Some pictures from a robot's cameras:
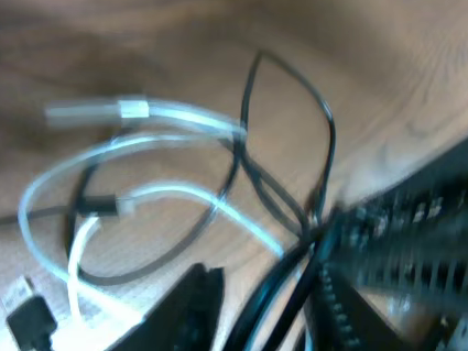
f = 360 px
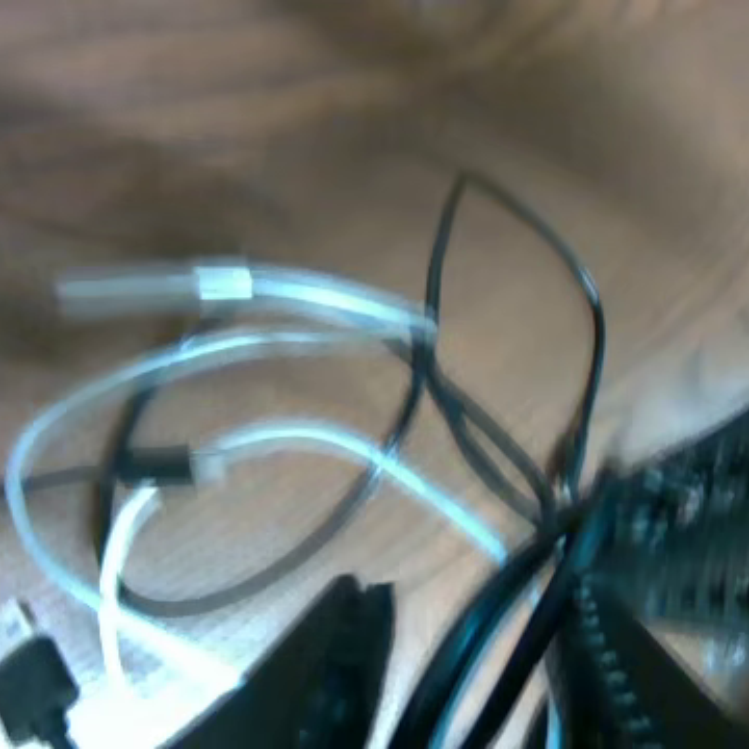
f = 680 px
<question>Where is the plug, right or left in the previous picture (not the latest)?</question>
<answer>Left.</answer>
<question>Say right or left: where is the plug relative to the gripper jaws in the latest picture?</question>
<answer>Left.</answer>
